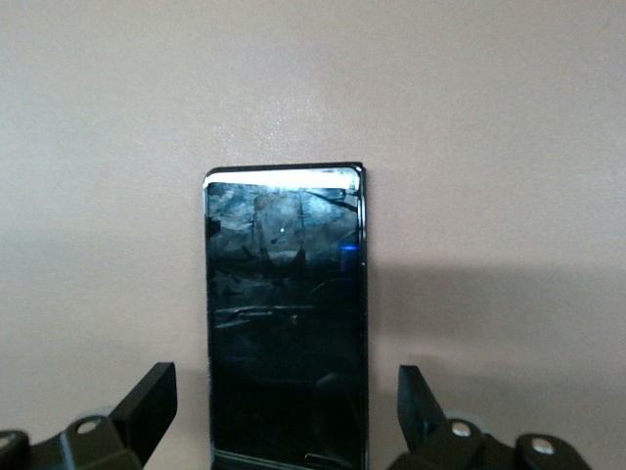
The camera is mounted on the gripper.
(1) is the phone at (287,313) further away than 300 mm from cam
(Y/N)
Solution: N.
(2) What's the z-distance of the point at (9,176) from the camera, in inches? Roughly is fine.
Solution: ~8 in.
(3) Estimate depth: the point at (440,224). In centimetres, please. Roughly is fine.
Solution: ~17 cm.
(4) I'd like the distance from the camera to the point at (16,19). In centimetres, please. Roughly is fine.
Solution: ~19 cm.
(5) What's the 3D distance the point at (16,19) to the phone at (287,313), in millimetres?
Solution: ~198 mm.
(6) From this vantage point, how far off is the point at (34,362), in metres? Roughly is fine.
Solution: ~0.19 m.
